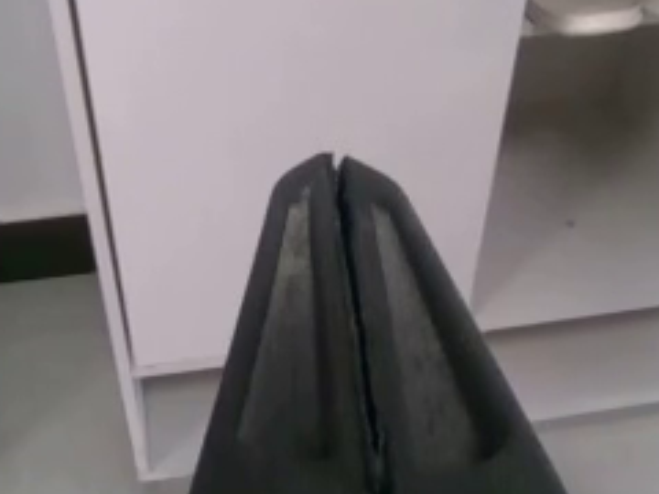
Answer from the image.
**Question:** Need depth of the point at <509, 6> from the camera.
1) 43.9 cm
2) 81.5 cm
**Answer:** 1)

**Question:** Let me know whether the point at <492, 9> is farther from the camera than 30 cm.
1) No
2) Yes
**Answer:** 2)

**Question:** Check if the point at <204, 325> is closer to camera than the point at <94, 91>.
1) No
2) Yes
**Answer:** 1)

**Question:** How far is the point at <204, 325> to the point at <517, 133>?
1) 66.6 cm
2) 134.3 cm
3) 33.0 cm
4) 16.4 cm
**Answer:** 3)

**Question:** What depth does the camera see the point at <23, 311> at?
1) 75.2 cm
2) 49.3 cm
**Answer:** 1)

